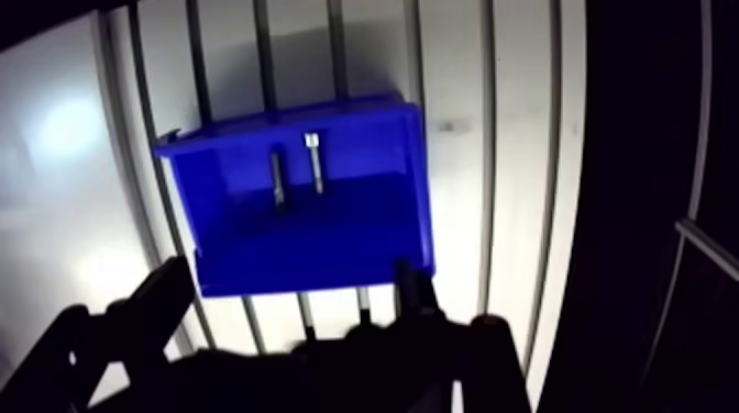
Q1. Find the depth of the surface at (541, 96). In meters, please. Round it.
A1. Roughly 0.27 meters

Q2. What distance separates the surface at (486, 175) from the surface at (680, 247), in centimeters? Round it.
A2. Roughly 156 centimeters

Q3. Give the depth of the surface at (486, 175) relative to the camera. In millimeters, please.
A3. Roughly 300 millimeters

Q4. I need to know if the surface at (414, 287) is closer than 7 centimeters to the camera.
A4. No

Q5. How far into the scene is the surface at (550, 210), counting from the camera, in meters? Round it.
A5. Roughly 0.31 meters

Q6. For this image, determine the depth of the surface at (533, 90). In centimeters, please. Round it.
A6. Roughly 27 centimeters

